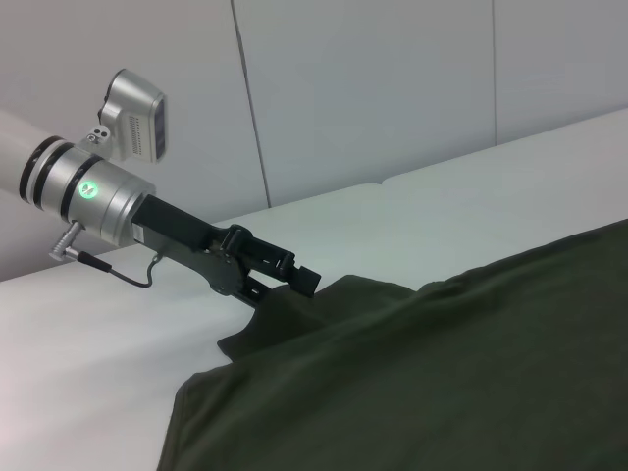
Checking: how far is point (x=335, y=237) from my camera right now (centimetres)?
Its depth is about 68.2 centimetres.
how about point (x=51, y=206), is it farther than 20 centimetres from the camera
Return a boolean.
True
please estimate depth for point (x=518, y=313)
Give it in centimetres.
Roughly 46.4 centimetres from the viewpoint.
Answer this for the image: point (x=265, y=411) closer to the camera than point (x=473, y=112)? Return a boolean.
True
